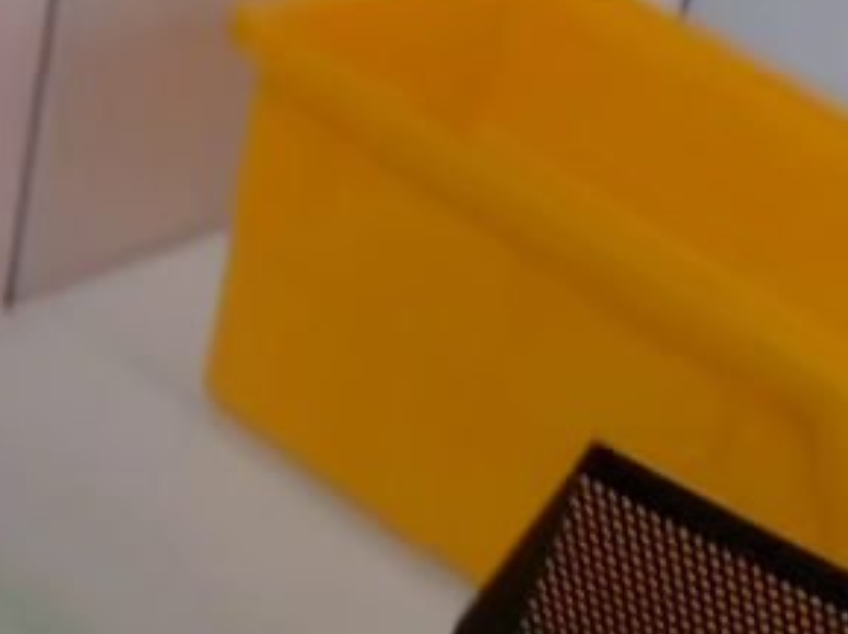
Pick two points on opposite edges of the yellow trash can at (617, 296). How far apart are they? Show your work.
Actual size ≈ 16.7 cm
Edges: (463, 573), (748, 63)
Apparent size = √((748 - 463)² + (573 - 63)²) = 584 px
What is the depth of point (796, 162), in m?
0.510
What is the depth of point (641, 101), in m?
0.529
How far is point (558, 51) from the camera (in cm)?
53.7
